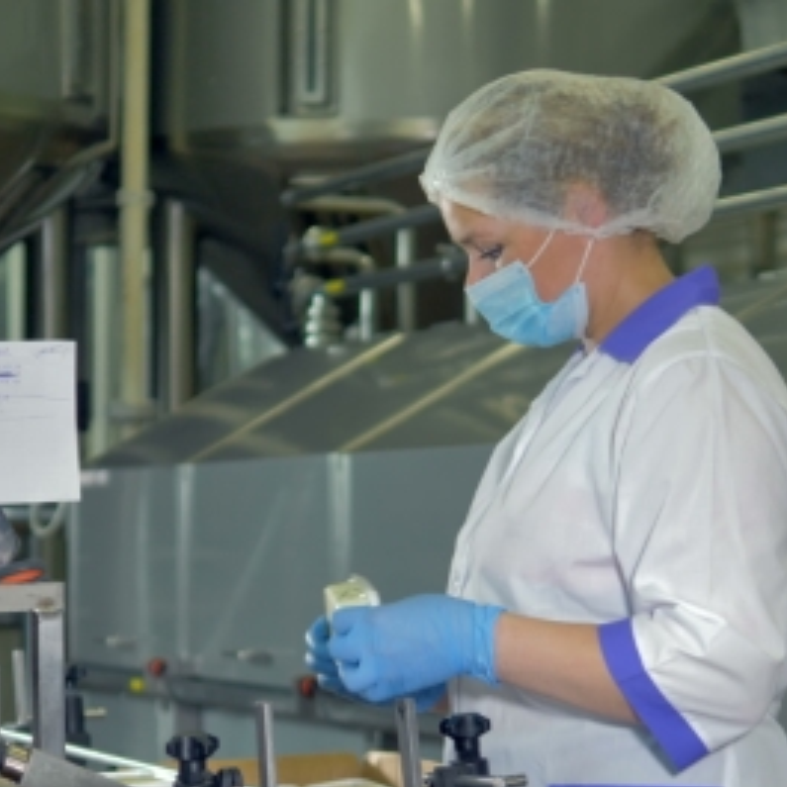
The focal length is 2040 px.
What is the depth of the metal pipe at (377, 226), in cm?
377.1
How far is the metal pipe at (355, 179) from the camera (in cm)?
369.9
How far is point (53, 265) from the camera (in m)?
4.31
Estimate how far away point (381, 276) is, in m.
3.71
